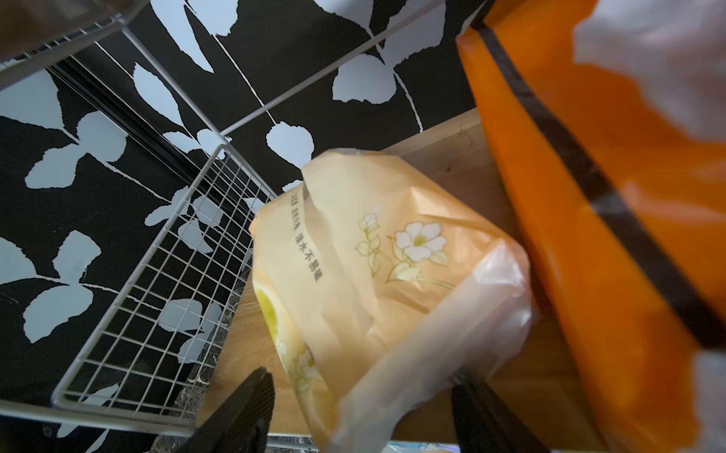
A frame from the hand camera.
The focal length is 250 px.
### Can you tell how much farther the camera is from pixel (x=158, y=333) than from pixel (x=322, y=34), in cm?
23.8

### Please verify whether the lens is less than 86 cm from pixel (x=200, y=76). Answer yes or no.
yes

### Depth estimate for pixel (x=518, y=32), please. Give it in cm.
8.3

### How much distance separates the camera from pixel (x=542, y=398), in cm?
8.5

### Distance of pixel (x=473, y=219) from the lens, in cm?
7.8

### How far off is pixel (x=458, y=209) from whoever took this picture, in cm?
8.2

